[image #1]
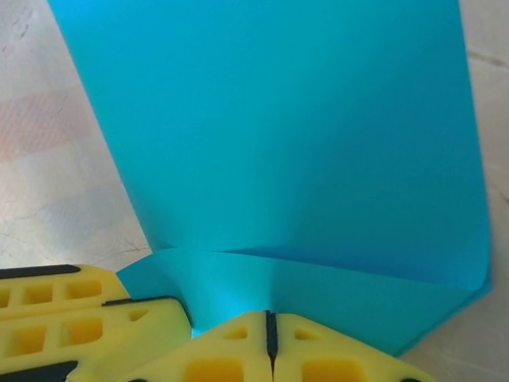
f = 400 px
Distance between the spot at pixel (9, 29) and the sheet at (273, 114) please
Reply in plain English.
It comes to 11.3 centimetres.
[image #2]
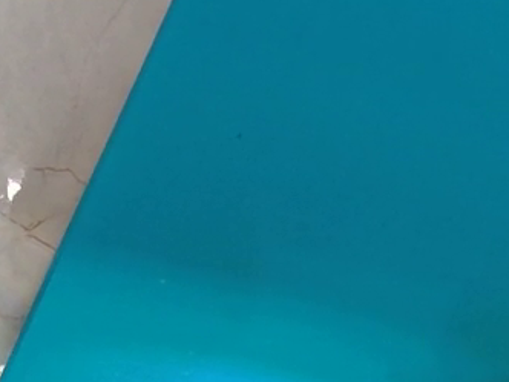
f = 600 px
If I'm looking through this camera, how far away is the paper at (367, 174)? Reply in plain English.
The camera is 7.7 centimetres from the paper at (367, 174).
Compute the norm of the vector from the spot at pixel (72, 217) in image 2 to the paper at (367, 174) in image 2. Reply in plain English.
My estimate is 4.0 centimetres.
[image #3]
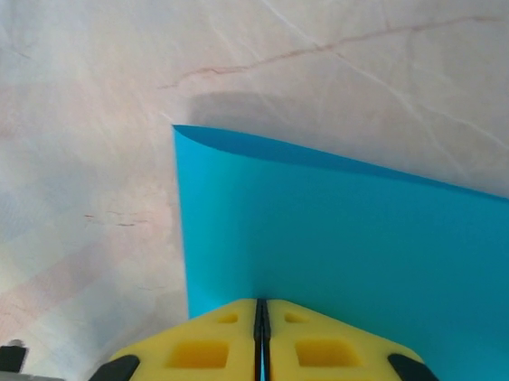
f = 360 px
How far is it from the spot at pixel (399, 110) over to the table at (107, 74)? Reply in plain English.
Around 7.9 centimetres.
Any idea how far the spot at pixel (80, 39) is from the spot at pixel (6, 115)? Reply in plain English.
Best guess: 6.3 centimetres.
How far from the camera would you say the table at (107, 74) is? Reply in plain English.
It's 10.0 centimetres away.
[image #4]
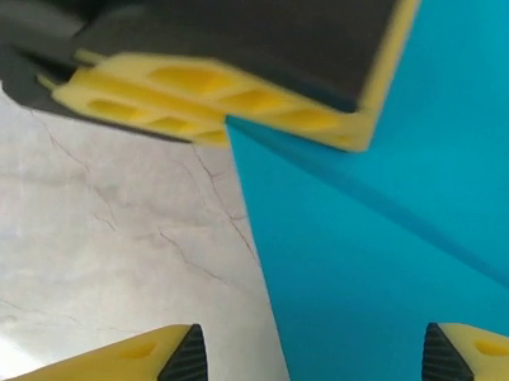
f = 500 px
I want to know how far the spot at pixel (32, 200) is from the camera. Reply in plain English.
Close to 15.8 centimetres.
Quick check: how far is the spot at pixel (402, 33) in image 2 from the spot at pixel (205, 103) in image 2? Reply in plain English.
About 2.3 centimetres.
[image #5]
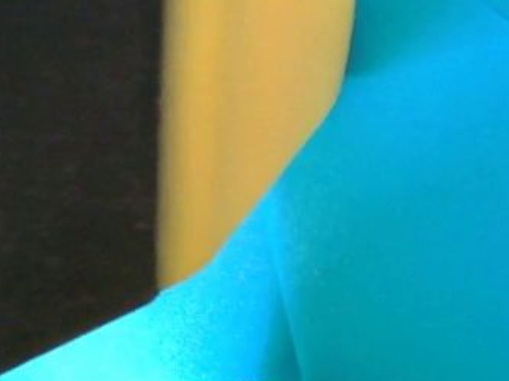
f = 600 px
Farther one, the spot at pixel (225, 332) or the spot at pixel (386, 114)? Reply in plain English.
I'd go with the spot at pixel (225, 332).
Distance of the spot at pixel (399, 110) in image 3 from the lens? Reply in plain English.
Its depth is about 6.4 centimetres.
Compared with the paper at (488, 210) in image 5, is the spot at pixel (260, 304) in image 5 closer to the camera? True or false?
false
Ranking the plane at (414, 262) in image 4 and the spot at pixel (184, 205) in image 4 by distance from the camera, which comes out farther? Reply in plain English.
The farther one is the spot at pixel (184, 205) in image 4.
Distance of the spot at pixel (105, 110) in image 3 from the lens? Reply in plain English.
Somewhere near 10.6 centimetres.
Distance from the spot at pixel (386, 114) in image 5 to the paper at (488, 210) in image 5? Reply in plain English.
My estimate is 1.8 centimetres.
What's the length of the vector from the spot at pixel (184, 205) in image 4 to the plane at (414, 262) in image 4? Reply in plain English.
Looks like 6.9 centimetres.
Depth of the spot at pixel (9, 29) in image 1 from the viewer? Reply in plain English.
It's 13.7 centimetres away.
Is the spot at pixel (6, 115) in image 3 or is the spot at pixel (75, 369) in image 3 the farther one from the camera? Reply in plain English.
The spot at pixel (75, 369) in image 3 lies farther out.
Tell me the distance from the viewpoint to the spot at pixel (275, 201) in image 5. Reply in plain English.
8.9 centimetres or so.
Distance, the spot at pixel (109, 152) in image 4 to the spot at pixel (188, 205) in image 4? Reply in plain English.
Best guess: 3.0 centimetres.
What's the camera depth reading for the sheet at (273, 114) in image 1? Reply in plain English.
Roughly 7.7 centimetres from the viewpoint.
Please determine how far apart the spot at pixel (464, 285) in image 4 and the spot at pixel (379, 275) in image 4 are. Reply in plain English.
~2.7 centimetres
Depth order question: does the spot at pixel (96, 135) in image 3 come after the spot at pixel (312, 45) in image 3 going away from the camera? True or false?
true
